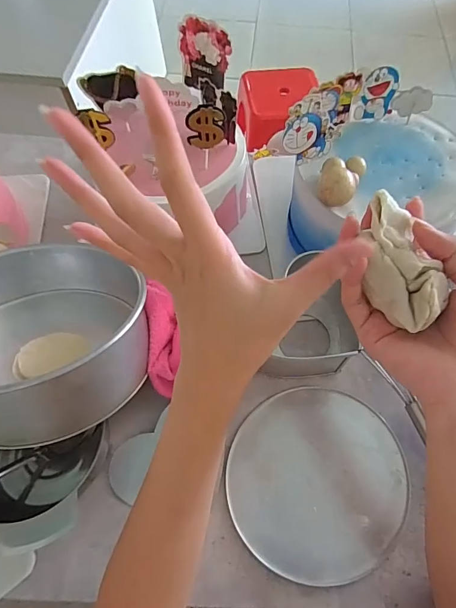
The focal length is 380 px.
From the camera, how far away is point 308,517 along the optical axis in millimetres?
335

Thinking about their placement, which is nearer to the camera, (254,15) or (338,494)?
(338,494)

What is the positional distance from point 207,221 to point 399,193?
27.7 cm

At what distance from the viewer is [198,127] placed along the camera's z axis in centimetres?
39.4

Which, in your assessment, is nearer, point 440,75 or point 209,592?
point 209,592

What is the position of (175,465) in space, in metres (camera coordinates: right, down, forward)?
(-0.030, 0.100, 0.234)

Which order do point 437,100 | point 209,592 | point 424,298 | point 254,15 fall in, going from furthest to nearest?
1. point 254,15
2. point 437,100
3. point 209,592
4. point 424,298

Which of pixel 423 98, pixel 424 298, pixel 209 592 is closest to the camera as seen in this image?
pixel 424 298

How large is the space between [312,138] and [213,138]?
3.99 inches

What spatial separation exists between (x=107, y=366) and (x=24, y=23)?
124.5cm

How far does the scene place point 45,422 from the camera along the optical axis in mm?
339

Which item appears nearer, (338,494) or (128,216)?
(128,216)

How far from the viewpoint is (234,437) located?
369mm

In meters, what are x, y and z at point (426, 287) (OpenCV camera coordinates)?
(0.109, -0.009, 0.195)

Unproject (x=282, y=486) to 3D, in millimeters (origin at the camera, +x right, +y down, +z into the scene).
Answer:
(54, 176, 350)

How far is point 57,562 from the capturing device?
13.13 inches

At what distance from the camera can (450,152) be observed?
0.402m

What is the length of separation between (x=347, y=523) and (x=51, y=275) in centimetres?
38.4

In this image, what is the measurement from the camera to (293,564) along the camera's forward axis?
315 millimetres

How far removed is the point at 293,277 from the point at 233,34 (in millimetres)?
1770

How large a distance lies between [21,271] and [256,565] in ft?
1.168

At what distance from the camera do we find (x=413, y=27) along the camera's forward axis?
1.587 m

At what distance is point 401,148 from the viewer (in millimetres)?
414
